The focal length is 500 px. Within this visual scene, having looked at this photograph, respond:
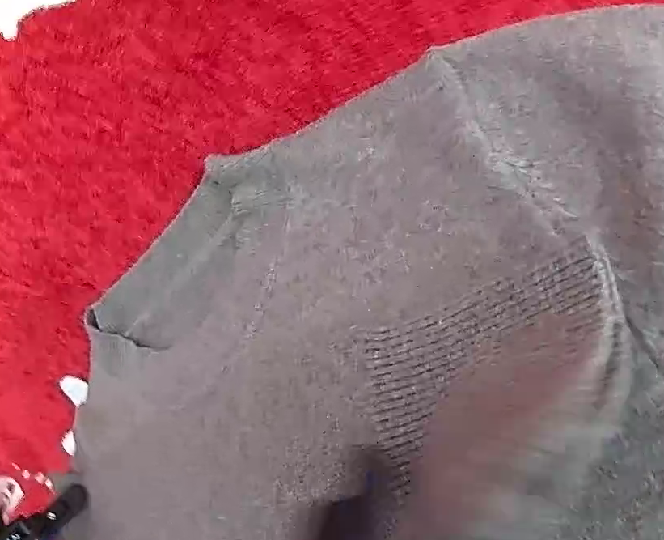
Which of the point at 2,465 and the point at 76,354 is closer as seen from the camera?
the point at 76,354

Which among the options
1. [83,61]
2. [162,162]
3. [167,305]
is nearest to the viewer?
[83,61]

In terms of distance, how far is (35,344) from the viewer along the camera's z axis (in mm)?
299

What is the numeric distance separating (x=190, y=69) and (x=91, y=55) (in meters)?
0.04

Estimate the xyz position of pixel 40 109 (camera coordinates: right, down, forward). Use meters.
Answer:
(-0.124, -0.069, 0.175)

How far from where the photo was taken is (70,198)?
21.4 centimetres

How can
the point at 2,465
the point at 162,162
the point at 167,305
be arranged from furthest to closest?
1. the point at 2,465
2. the point at 167,305
3. the point at 162,162

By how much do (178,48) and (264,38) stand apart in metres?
0.03

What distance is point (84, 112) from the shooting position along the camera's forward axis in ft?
0.59

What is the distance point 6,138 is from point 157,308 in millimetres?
131

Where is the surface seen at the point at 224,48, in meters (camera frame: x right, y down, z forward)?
(-0.043, -0.084, 0.173)

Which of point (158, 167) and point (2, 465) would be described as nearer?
point (158, 167)

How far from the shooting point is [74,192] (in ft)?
0.70

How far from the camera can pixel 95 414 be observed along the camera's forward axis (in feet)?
1.07

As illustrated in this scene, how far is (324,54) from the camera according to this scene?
0.18 m

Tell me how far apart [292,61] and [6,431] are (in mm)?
444

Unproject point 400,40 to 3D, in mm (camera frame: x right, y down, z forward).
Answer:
(23, -87, 172)

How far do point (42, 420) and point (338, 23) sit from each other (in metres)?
0.41

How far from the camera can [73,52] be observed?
160 millimetres

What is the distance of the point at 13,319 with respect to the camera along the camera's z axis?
0.28m

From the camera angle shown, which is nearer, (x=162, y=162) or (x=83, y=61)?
(x=83, y=61)

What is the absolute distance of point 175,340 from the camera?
0.27 m

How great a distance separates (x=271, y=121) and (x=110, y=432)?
0.778 ft
